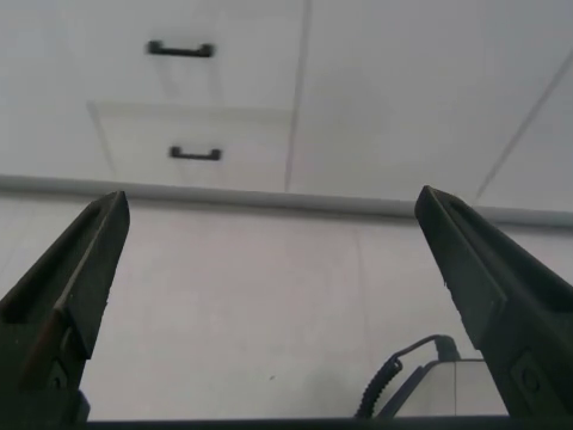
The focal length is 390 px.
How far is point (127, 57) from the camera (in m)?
0.617
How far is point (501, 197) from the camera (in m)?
0.820
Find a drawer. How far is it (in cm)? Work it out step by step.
Location: (242, 78)
Edge pixels: (73, 54), (299, 54)
Size in the image = 299 − 73 = 226 px
Actual size ≈ 36.0 cm
Distance = focal length × actual size ÷ size in the image = 390 × 36.0 ÷ 226 = 62.1 cm
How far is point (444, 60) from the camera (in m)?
0.594
